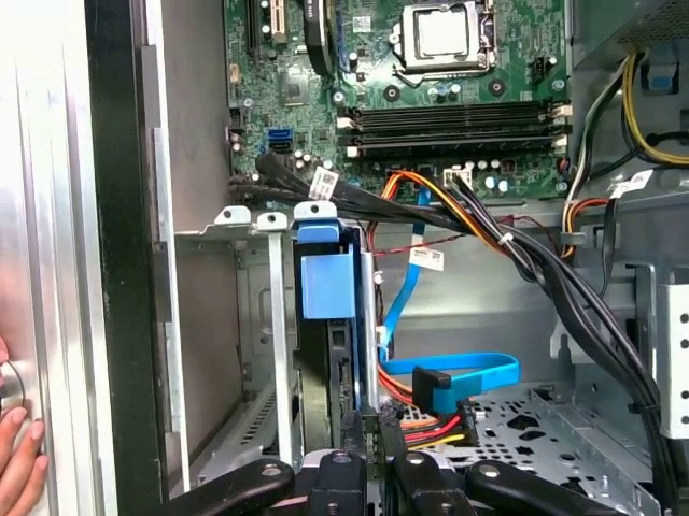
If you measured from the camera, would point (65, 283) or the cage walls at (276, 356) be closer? the cage walls at (276, 356)
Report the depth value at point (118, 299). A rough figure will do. 161mm
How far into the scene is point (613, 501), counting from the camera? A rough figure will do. 194mm
